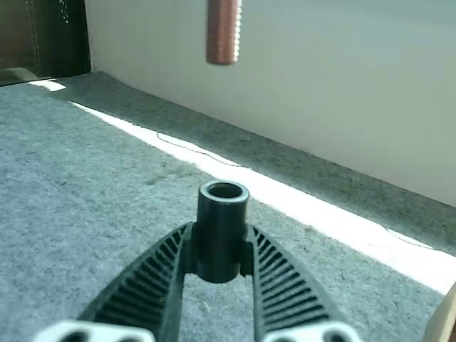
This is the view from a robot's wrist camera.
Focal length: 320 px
the short black sleeve - width = 2 centimeters
the short black sleeve span = 4 centimeters
